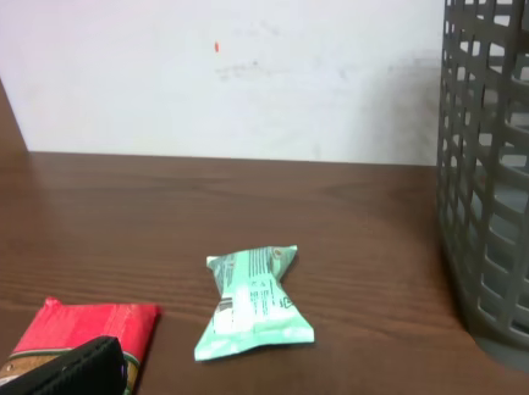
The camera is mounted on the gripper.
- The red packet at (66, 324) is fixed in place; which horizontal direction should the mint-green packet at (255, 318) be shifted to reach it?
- Left.
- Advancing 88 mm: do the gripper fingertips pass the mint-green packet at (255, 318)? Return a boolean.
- False
